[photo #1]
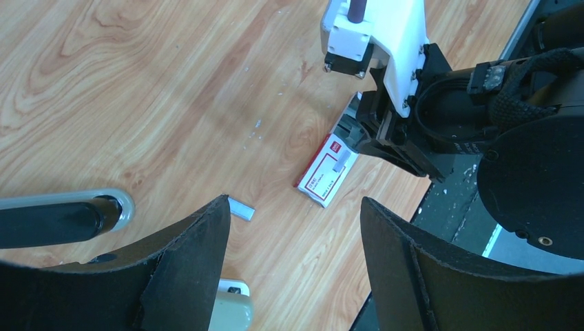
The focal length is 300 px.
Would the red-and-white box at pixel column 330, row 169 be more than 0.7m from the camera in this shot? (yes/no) no
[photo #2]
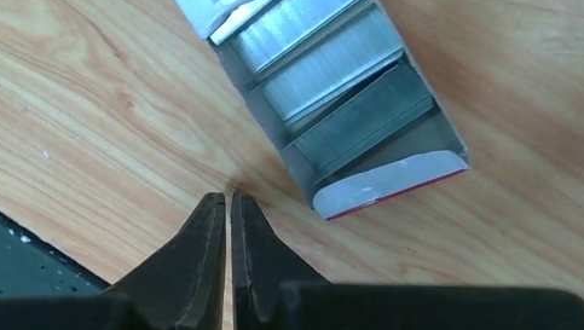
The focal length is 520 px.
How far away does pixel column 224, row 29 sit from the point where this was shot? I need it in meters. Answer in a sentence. The picture puts pixel column 224, row 29 at a depth of 0.120m.
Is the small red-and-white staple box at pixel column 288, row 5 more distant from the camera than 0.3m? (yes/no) no
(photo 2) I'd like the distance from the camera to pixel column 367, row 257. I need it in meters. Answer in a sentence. The distance between the lens and pixel column 367, row 257 is 0.150m.
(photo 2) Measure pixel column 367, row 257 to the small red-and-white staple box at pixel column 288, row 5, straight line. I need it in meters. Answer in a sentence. The estimated distance from the small red-and-white staple box at pixel column 288, row 5 to pixel column 367, row 257 is 0.074m.
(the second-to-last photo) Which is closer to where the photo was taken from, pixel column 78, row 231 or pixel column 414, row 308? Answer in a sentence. Weighing pixel column 78, row 231 against pixel column 414, row 308 for camera distance, the nearer is pixel column 414, row 308.
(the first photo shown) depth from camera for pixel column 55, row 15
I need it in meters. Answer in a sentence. Along the camera's viewing axis, pixel column 55, row 15 is 0.240m out.
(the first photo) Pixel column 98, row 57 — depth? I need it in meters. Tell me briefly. The scene depth at pixel column 98, row 57 is 0.250m.
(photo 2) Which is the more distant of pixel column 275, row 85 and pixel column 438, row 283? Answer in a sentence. Of pixel column 275, row 85 and pixel column 438, row 283, the one sitting further away is pixel column 438, row 283.
